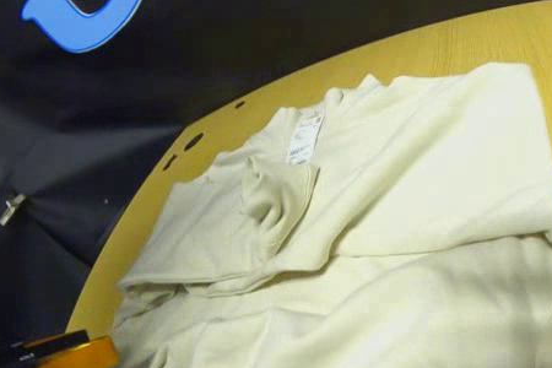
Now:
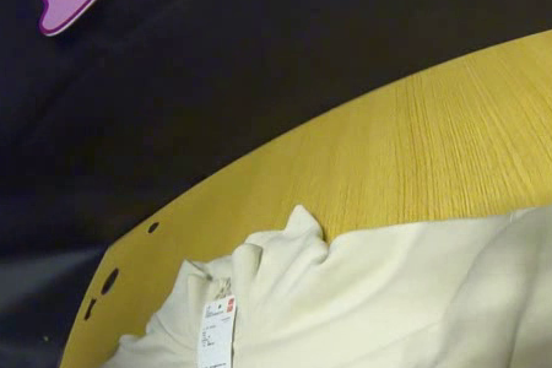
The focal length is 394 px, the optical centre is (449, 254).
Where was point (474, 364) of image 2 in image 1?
[450, 112]
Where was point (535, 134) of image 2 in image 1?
[514, 50]
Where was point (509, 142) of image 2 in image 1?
[499, 53]
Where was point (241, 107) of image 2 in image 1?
[330, 26]
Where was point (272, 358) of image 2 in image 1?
[344, 136]
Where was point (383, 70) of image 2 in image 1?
[433, 14]
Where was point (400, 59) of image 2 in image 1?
[446, 8]
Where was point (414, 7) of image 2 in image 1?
out of view
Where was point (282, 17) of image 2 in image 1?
out of view
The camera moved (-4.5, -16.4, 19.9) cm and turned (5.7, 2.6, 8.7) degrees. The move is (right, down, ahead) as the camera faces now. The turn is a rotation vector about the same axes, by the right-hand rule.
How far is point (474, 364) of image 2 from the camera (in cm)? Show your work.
In image 1: (450, 112)
Lens distortion: too large to triangulate
Estimated depth ≈ 15.7 cm
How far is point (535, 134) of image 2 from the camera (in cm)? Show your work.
In image 1: (514, 50)
Lens distortion: too large to triangulate
Estimated depth ≈ 28.3 cm
